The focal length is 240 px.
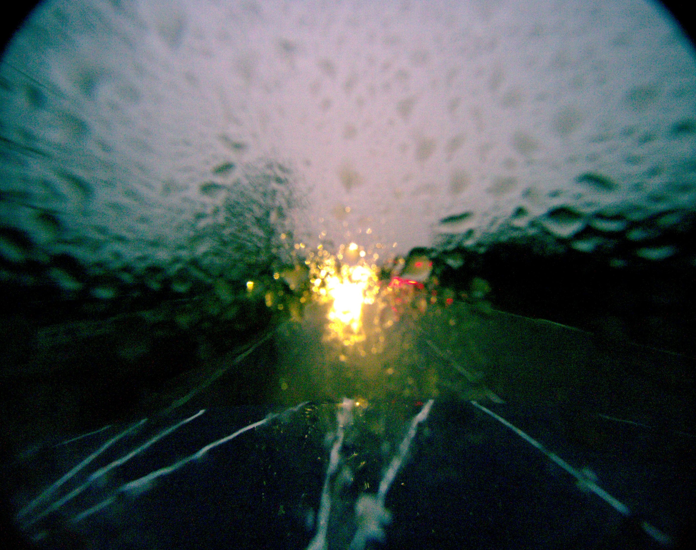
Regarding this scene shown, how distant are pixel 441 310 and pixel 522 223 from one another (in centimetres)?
1033

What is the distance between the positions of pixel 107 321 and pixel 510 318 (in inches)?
931

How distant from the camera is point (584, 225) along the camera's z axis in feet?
36.7

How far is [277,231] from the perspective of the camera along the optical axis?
17.2m

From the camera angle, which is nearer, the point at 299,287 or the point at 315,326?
the point at 315,326

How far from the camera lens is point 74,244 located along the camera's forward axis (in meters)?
5.72

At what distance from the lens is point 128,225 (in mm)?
7306

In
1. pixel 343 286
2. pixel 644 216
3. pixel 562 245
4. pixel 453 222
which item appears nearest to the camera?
pixel 644 216

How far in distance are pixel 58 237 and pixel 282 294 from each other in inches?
705

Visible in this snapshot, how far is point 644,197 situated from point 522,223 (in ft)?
24.6

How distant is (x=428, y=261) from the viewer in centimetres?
3419

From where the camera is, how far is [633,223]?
30.2ft

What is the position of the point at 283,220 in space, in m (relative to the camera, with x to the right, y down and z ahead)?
(-4.83, -4.19, 18.07)

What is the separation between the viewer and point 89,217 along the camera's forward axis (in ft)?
20.5

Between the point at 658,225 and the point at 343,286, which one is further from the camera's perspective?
the point at 343,286

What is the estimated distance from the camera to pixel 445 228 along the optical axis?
1082 inches

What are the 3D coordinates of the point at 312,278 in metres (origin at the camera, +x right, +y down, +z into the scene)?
(-5.62, 0.12, 37.07)

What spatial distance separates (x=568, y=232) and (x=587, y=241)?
2.87 ft

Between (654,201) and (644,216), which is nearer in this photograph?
(654,201)

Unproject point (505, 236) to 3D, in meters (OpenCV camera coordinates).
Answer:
(10.74, -2.81, 16.82)

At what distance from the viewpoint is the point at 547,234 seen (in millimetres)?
12927

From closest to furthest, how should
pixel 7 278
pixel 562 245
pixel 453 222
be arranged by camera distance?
pixel 7 278
pixel 562 245
pixel 453 222

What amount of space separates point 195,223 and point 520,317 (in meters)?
18.7
